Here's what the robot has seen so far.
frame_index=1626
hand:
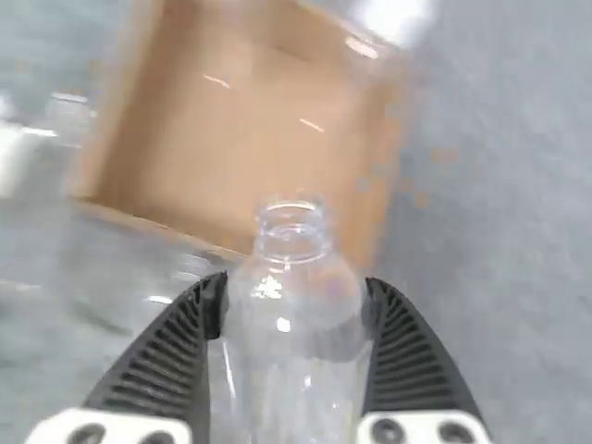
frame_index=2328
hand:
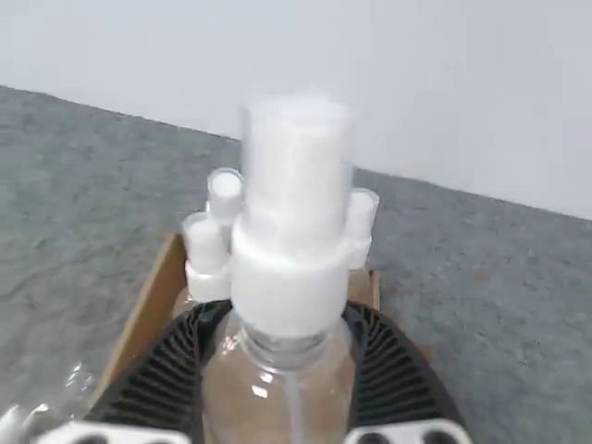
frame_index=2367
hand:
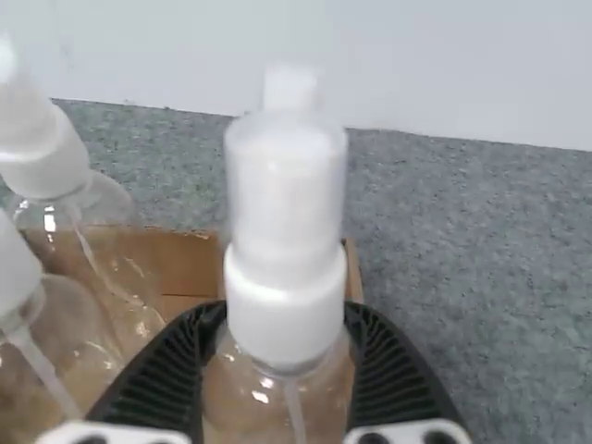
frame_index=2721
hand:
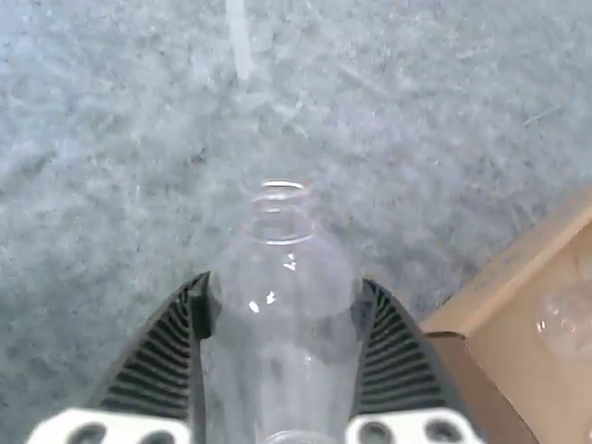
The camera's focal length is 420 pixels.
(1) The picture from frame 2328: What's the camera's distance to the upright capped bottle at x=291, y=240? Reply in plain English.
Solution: I'd say 0.089 m.
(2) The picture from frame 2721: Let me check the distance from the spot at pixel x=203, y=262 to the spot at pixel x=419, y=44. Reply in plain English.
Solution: About 0.203 m, straight-line.
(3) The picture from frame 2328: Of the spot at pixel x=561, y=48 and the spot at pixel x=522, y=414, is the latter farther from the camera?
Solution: No.
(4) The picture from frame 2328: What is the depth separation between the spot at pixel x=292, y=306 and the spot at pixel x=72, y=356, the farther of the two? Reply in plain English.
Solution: Around 0.238 m, I think.
